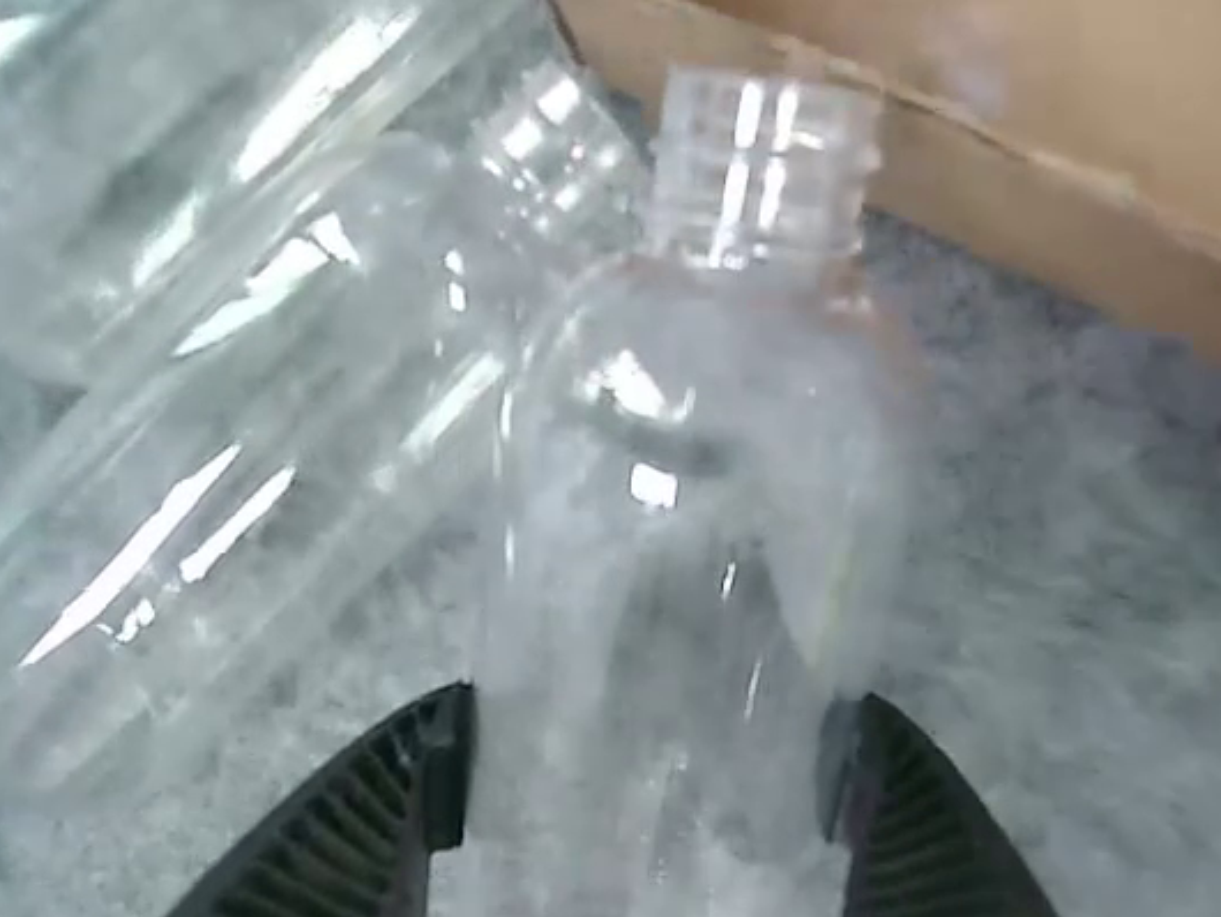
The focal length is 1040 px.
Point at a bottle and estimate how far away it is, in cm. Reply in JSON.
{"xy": [708, 408], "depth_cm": 13.6}
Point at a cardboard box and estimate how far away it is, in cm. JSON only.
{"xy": [1134, 150], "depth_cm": 14.9}
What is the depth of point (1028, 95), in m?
0.149
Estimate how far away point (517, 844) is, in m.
0.148
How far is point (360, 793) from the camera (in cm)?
11.3
